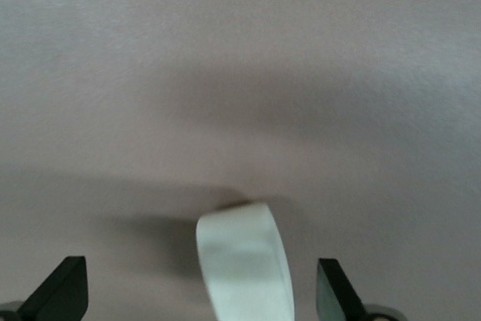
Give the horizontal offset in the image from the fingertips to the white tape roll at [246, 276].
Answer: Right by 1.9 centimetres
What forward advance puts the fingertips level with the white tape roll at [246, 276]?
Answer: 0.7 centimetres
